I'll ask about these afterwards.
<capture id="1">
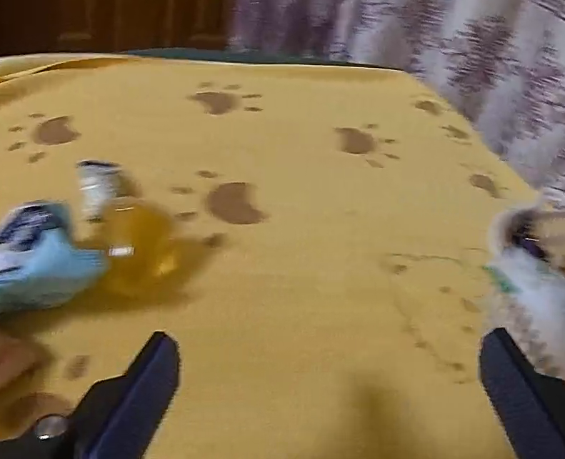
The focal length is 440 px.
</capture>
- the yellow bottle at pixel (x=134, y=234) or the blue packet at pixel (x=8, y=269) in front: the blue packet
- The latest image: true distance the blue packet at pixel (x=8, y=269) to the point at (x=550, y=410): 20.8 cm
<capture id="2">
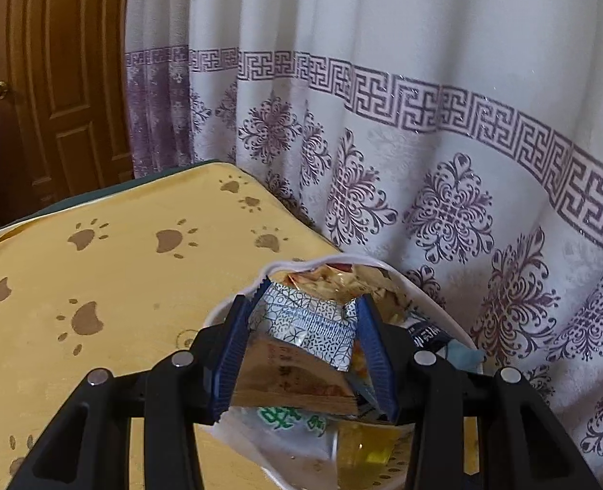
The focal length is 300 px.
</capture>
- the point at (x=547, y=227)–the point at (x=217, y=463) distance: 29.6 cm
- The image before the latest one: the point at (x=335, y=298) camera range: 24.8 cm
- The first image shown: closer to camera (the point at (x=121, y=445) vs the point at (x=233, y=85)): the point at (x=121, y=445)
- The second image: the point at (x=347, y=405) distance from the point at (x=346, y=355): 4.0 cm
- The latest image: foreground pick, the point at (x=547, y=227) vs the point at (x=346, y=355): the point at (x=346, y=355)
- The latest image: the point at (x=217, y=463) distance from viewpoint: 16.9 cm
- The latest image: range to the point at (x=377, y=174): 28.8 cm
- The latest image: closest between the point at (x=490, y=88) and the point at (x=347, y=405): the point at (x=347, y=405)
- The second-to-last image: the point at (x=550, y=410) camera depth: 7.1 cm
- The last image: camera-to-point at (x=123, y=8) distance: 71.4 cm
